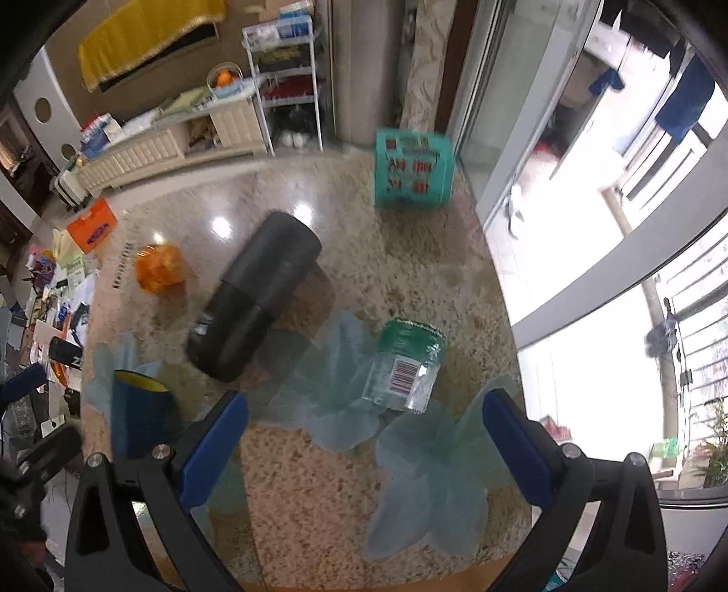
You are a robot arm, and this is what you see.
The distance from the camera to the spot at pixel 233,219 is thirteen inches.
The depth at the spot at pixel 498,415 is four inches.
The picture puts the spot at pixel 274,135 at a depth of fifty-three inches.
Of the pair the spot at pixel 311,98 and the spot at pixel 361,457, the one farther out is the spot at pixel 311,98.
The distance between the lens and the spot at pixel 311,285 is twelve inches.
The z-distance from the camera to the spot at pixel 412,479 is nine inches.
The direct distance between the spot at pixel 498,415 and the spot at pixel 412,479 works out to eight inches.
